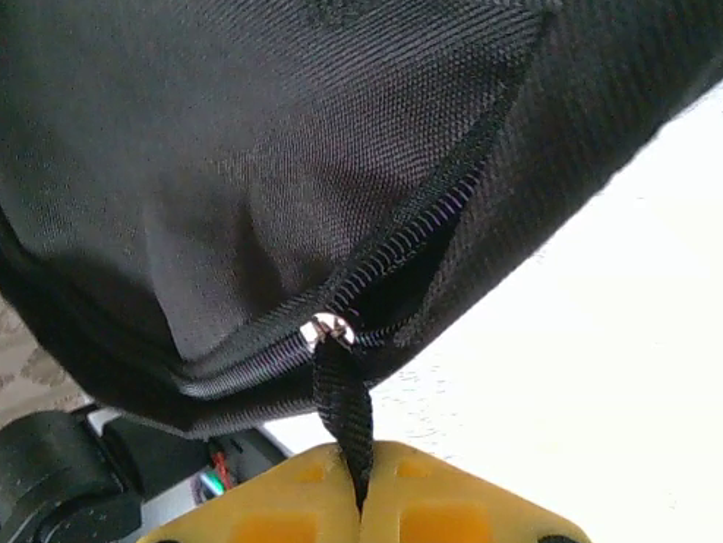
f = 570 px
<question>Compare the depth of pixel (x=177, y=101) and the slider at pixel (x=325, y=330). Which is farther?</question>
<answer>Pixel (x=177, y=101)</answer>
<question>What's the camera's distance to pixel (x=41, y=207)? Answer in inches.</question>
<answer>8.3 inches</answer>
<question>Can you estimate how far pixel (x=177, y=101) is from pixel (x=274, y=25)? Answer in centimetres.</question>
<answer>4.6 centimetres</answer>
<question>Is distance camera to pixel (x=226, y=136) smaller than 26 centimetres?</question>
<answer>Yes</answer>
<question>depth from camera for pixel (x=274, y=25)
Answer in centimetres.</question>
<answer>13.1 centimetres</answer>
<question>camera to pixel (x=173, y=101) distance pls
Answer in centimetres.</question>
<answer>16.4 centimetres</answer>
